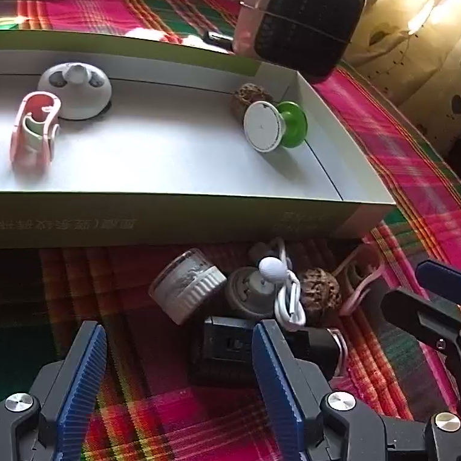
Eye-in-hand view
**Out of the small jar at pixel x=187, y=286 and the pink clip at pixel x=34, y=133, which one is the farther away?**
pink clip

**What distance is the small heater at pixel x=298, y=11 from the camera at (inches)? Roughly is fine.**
11

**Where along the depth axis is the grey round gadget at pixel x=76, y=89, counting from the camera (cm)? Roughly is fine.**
20

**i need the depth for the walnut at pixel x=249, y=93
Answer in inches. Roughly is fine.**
10

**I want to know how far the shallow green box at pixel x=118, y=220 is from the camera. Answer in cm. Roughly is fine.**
15

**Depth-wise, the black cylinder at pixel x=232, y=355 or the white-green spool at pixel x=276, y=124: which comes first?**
black cylinder

